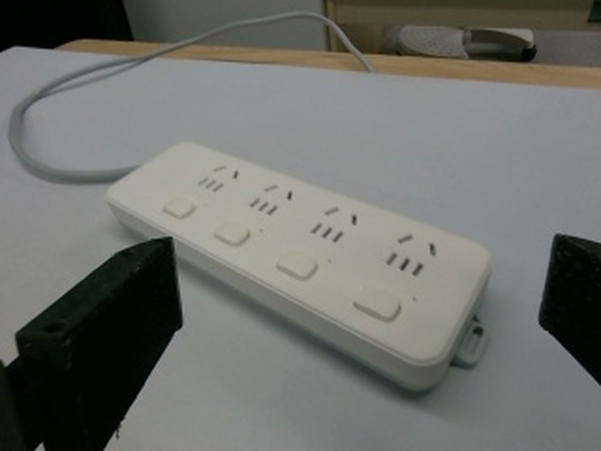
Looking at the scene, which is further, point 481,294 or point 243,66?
point 243,66

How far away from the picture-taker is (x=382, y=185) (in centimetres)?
26.8

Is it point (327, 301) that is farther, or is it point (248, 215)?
point (248, 215)

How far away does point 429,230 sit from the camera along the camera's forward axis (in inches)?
7.63

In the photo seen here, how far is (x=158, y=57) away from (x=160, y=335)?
0.504 meters

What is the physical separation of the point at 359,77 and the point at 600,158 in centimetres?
22.0

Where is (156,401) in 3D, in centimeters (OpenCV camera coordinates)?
(-6.1, 7.6, 17.9)

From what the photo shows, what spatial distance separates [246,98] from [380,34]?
1669 millimetres

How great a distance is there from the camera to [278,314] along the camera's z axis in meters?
0.203

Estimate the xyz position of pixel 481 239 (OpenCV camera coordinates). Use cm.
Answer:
(10.1, 0.8, 22.1)

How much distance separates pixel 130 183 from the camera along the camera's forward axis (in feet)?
0.843

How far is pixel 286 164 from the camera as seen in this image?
30.0 centimetres

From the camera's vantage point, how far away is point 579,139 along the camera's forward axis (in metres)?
0.275

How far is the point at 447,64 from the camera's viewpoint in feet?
1.429

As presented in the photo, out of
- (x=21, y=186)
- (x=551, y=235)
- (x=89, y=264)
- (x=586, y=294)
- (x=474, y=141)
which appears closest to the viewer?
(x=586, y=294)

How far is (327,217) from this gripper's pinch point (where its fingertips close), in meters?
0.098

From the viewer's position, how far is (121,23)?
1201mm

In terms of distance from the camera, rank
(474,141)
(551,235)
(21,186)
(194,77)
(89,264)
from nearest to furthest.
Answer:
1. (551,235)
2. (89,264)
3. (474,141)
4. (21,186)
5. (194,77)

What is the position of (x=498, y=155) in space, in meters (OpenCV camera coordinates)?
(0.138, -0.049, 0.275)

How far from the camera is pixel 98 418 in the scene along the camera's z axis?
66 mm

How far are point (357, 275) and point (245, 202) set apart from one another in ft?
0.270

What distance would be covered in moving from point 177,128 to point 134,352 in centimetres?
31.5

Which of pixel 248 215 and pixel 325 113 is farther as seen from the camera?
pixel 325 113

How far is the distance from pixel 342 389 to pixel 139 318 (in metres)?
0.116

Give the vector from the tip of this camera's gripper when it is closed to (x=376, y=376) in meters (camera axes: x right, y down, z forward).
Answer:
(0.017, 0.058, 0.062)

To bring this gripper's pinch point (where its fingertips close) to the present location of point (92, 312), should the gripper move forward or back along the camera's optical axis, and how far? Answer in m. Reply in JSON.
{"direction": "back", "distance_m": 0.045}

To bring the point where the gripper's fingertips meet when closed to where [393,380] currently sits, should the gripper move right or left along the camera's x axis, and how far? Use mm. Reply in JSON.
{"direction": "right", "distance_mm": 24}
